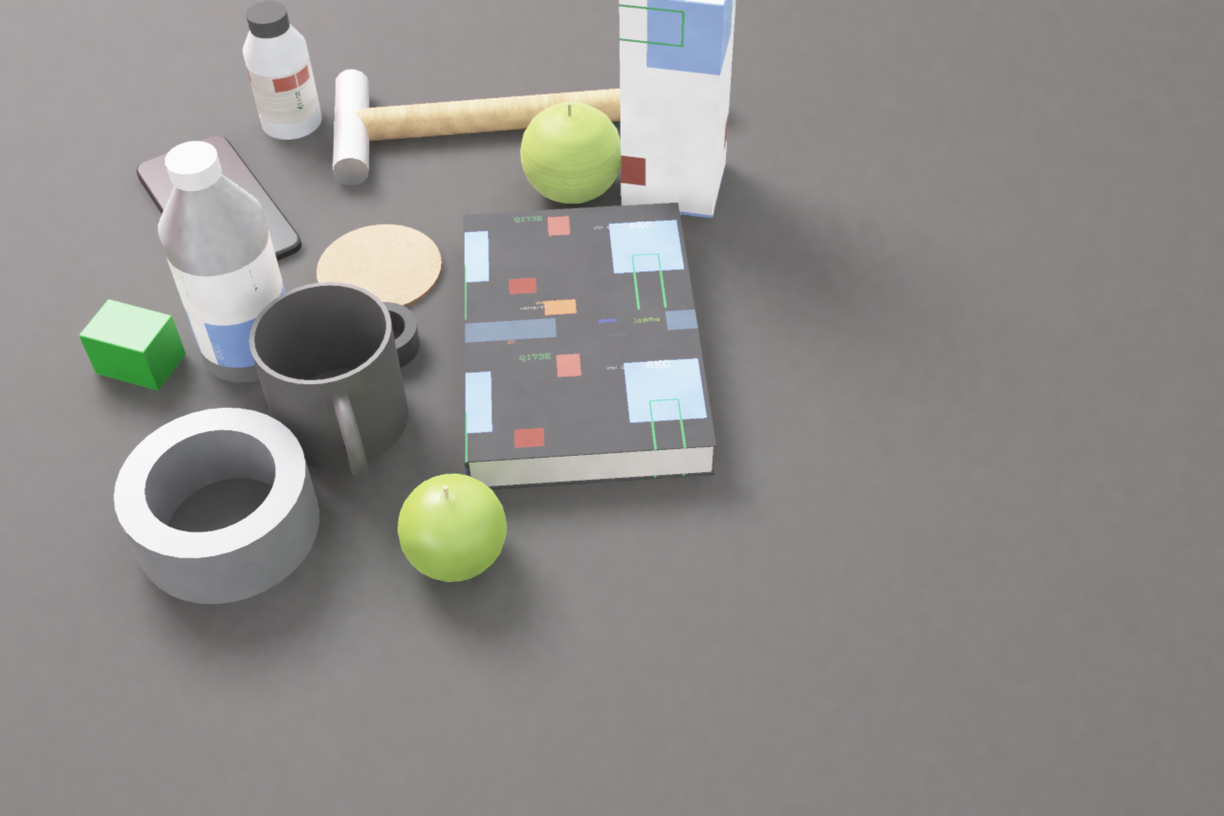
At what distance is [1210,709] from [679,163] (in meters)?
0.50

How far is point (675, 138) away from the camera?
0.97 metres

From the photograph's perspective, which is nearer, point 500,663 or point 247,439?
point 500,663

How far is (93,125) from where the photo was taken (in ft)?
3.60

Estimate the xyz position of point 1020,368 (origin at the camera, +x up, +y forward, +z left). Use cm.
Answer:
(2.6, 91.6, -27.3)

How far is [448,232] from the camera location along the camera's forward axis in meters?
1.01

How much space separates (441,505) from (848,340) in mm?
319

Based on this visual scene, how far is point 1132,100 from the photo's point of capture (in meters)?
1.10

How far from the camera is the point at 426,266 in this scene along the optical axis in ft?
3.22

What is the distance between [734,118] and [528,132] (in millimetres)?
188

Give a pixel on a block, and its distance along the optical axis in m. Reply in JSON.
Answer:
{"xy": [133, 344], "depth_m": 0.889}

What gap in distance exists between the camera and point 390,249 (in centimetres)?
99.3

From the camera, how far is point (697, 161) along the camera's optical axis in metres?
0.98

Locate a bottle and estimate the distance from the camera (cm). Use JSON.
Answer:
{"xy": [280, 73], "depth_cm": 103.7}

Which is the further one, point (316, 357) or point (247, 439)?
point (316, 357)

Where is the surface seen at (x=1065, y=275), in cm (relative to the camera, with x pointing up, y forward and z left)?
(9.4, 97.3, -32.1)

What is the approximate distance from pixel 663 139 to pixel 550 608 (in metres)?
0.36

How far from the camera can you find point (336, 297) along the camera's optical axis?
867mm

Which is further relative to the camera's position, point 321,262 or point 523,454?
point 321,262
